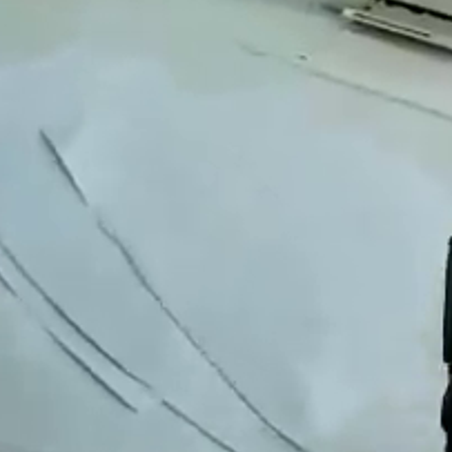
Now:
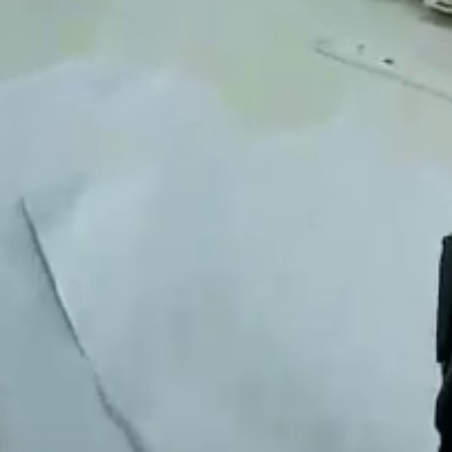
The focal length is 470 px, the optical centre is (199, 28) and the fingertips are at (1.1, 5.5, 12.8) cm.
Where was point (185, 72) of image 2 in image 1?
[146, 63]
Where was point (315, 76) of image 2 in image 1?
[245, 67]
